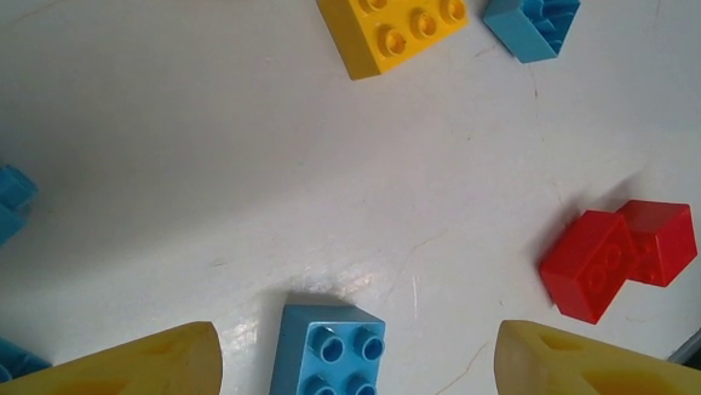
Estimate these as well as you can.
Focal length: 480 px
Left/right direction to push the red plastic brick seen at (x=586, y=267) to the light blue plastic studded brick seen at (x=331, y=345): left.
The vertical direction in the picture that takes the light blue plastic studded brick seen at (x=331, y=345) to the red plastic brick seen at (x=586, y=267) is up.
